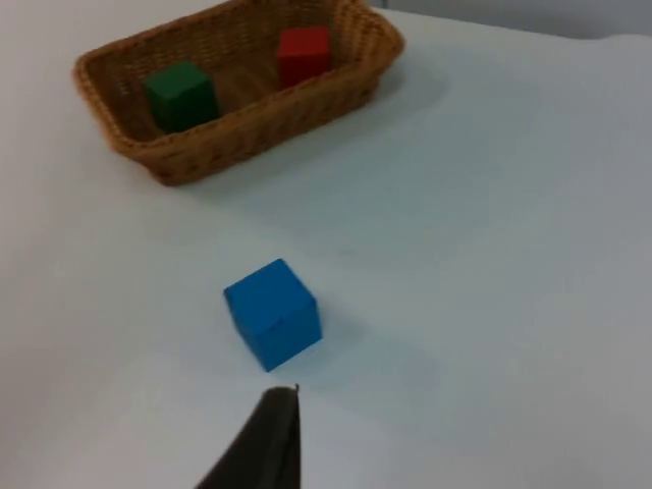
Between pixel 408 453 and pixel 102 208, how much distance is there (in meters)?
0.356

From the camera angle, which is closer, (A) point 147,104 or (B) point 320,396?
(B) point 320,396

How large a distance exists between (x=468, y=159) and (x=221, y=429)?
0.327 meters

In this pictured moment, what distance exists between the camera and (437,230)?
52.0 cm

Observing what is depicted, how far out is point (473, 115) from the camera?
2.015ft

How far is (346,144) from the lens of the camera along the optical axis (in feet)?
1.979

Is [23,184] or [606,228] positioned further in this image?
[23,184]

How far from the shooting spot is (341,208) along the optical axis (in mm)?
547

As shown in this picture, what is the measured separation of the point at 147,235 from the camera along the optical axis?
1.790 feet

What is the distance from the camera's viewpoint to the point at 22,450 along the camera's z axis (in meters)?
0.424

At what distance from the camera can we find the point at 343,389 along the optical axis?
43.2cm

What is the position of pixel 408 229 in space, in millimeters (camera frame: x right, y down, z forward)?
(70, -27, 524)

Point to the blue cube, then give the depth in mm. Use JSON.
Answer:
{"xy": [273, 311], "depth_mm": 418}

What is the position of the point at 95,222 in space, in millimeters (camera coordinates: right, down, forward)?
(-207, -36, 563)

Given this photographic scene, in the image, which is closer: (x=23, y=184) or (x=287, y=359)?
(x=287, y=359)

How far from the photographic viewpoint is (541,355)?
436 mm

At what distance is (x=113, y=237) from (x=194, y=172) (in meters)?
0.093

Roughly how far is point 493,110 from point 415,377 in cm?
31.2
